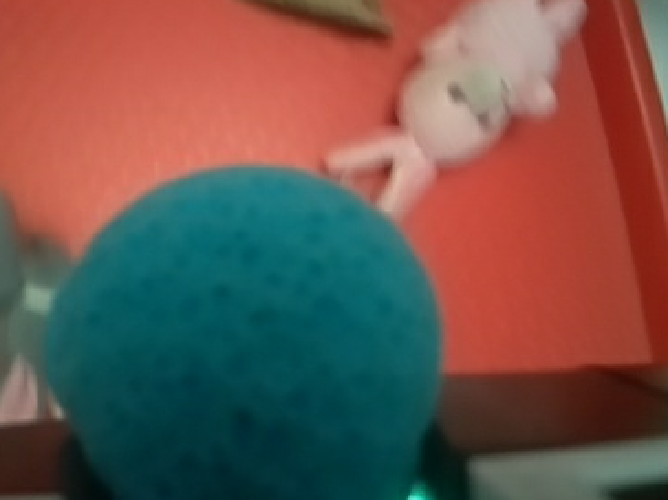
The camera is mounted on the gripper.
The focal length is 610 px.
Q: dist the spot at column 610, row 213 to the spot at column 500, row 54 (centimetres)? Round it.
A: 9cm
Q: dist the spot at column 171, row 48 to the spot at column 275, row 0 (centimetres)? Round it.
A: 4cm
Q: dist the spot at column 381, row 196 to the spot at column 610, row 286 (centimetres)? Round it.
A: 11cm
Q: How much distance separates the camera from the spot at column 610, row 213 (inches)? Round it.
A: 10in
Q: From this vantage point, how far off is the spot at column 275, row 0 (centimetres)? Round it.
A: 22cm
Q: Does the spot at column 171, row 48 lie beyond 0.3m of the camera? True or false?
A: False
